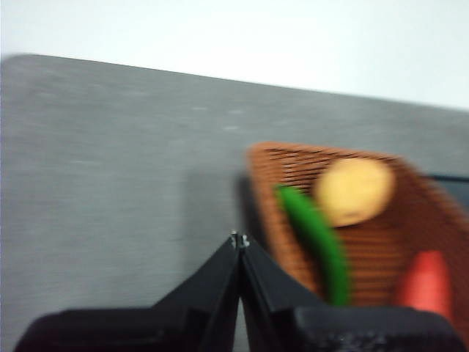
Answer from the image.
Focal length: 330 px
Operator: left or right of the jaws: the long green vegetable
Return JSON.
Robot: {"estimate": "right"}
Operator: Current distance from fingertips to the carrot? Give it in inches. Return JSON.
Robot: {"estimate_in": 8.2}
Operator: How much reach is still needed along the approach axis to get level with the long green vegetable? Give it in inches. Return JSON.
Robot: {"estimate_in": 4.9}
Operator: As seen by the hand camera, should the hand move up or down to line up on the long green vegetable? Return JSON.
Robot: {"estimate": "down"}
